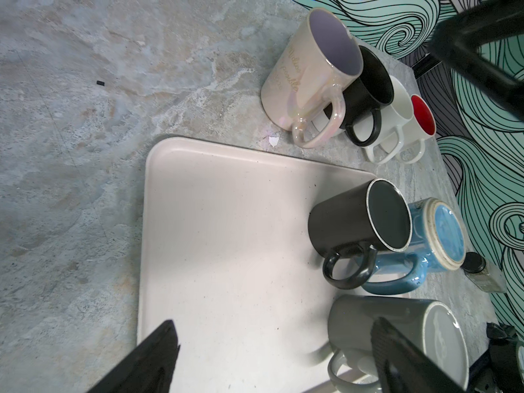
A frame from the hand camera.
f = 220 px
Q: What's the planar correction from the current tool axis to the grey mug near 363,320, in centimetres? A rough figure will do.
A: right: 10, down: 14
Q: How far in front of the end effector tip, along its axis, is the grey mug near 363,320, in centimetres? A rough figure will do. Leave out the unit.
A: 11
